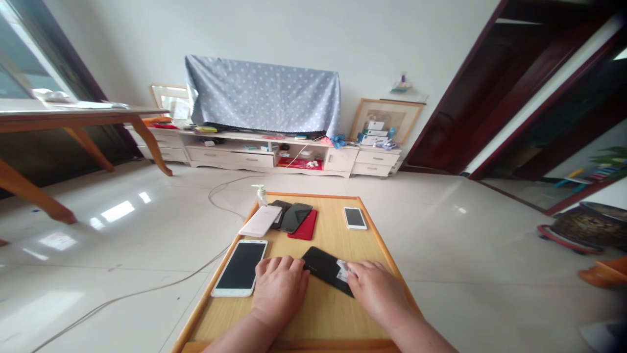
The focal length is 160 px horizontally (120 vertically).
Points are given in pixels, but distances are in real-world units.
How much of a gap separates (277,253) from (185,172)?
223.8 centimetres

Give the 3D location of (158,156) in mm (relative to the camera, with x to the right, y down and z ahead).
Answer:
(-1539, -317, 1537)

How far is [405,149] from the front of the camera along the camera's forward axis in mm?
2128

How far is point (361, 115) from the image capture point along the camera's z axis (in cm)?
185.3

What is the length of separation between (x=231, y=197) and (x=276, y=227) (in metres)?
1.553

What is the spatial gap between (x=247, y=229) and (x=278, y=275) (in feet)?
0.666

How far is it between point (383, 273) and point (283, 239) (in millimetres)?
271

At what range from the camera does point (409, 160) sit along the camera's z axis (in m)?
2.292

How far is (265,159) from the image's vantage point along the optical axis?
1.727 metres

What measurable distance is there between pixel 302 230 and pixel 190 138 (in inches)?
78.68

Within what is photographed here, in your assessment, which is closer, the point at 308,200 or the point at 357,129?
the point at 308,200

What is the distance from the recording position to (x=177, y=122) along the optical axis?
5.831 ft

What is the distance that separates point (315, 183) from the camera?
2.022 meters

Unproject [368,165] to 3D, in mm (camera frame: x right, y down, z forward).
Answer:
(632, -244, 1840)

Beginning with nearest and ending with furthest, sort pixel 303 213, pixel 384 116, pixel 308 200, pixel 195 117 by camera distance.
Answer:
pixel 303 213 → pixel 308 200 → pixel 195 117 → pixel 384 116

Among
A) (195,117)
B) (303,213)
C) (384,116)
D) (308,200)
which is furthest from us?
(384,116)

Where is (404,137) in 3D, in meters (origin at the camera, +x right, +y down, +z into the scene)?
(1.154, -0.753, 2.020)

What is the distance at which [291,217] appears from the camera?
0.526 m

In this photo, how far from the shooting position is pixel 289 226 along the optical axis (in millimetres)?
489

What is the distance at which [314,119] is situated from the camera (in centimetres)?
159.8

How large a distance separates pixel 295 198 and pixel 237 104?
60.39 inches

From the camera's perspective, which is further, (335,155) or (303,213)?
(335,155)

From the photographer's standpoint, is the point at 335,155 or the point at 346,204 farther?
the point at 335,155
